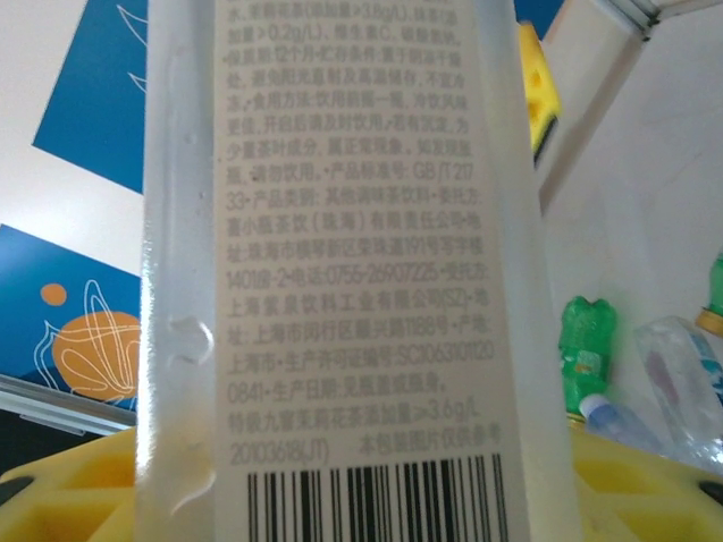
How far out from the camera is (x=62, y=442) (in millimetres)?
773

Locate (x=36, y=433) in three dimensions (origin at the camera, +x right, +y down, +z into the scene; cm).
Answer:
(-54.9, 27.6, 74.4)

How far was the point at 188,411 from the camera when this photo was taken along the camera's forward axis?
0.175 ft

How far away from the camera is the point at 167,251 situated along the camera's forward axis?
0.185ft

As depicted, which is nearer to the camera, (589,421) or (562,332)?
(589,421)

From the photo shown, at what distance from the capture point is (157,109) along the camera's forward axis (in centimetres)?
5.9

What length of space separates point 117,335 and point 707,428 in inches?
30.57

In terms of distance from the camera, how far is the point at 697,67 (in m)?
0.61

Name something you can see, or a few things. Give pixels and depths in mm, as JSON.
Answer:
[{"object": "pale label", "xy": [351, 226], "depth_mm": 56}]

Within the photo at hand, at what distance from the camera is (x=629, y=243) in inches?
23.09

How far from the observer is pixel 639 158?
2.065 ft

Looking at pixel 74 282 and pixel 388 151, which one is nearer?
pixel 388 151

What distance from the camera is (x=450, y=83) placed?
0.06 metres

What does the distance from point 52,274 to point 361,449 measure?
0.79m

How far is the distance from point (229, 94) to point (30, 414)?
0.87 metres

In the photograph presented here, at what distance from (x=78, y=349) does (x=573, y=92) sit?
0.95 meters

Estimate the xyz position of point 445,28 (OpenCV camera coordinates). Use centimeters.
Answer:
(1.2, -3.4, 6.1)

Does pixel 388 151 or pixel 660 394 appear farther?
pixel 660 394
